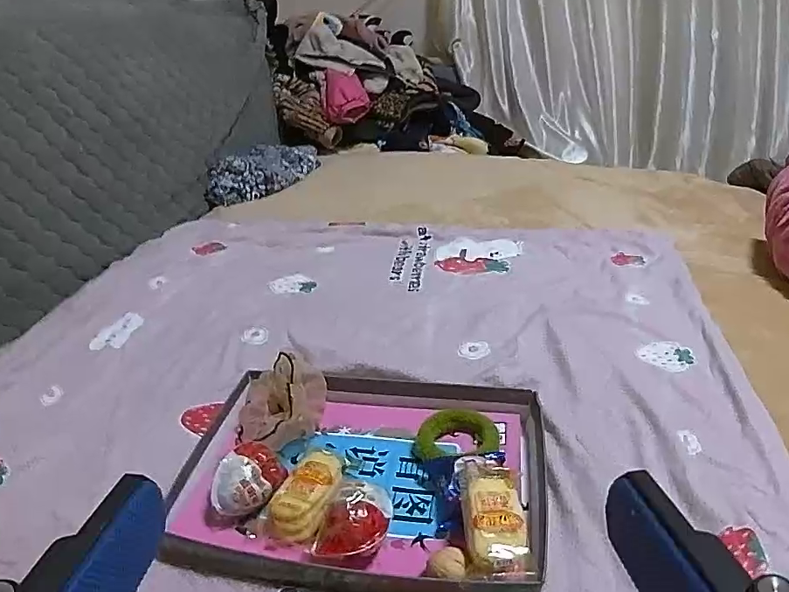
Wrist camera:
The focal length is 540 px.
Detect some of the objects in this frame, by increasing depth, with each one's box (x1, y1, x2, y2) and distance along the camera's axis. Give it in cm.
- packaged yellow snack: [456, 456, 530, 575], 35.0 cm
- red wrapped snack: [311, 480, 392, 565], 36.4 cm
- packaged yellow snack: [266, 450, 344, 543], 39.3 cm
- red wrapped snack: [211, 442, 287, 519], 40.5 cm
- green hair tie: [414, 409, 501, 461], 49.7 cm

